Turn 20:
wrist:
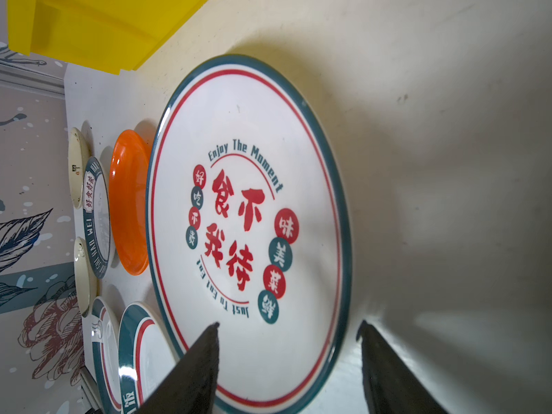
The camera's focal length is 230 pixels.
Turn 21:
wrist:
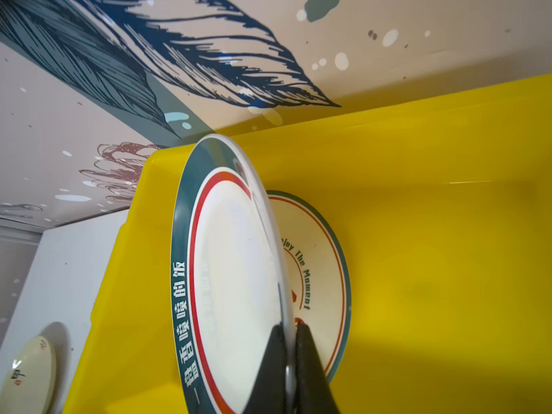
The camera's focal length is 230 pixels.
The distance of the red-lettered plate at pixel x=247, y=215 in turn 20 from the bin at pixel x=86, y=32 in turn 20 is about 218 mm.
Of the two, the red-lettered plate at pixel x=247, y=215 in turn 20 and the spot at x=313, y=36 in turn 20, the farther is the red-lettered plate at pixel x=247, y=215 in turn 20.
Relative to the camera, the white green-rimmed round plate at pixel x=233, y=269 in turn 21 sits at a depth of 197 mm.
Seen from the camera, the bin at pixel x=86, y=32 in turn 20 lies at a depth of 213 mm.
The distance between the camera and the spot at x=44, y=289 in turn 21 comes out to 500 mm.
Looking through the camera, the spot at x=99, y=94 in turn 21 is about 241 mm away.
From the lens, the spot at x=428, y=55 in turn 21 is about 181 mm away.
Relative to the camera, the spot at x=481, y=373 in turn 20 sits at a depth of 78 mm.
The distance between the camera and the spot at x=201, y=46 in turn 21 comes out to 191 mm.
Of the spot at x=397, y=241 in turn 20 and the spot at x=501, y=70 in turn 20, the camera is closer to the spot at x=501, y=70 in turn 20.
